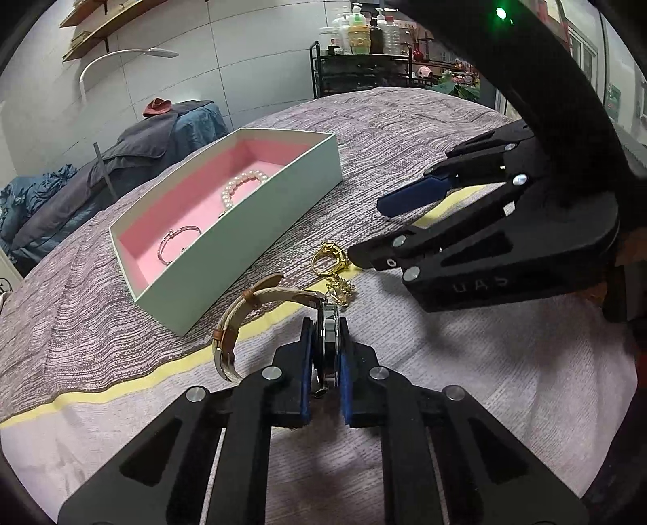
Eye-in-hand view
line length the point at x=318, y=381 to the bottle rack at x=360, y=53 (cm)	97.7
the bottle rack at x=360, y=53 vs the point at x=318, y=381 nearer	point at x=318, y=381
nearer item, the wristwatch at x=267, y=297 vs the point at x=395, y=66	wristwatch at x=267, y=297
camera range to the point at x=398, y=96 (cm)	41.9
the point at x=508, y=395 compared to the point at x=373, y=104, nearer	point at x=508, y=395
